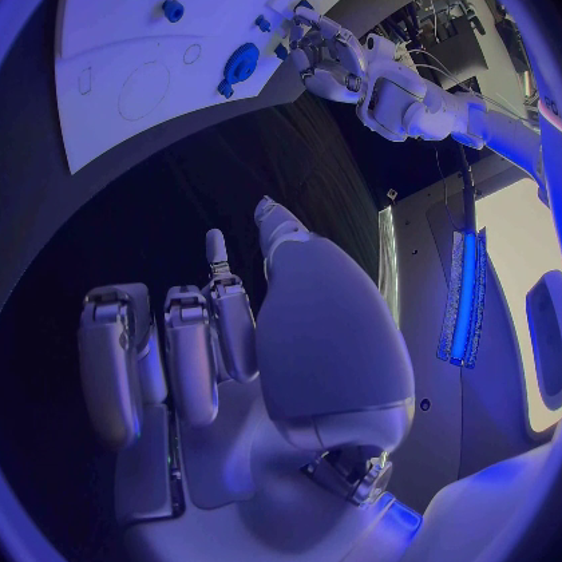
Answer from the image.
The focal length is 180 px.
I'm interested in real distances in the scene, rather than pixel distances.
distance the point at (155, 114) to the point at (171, 127): 7.8 centimeters
the point at (422, 189) depth estimate: 235.4 centimeters
depth of the point at (280, 72): 32.7 centimeters
distance between the point at (280, 72) and the point at (126, 175): 39.3 centimeters
proximity winner the point at (165, 82) vs the point at (426, 201): The point at (165, 82)
camera depth of the point at (171, 127): 21.7 centimeters
farther from lens, the point at (155, 114) or the point at (126, 175): The point at (126, 175)
the point at (426, 201) to the point at (165, 82) straight line: 321.2 centimeters
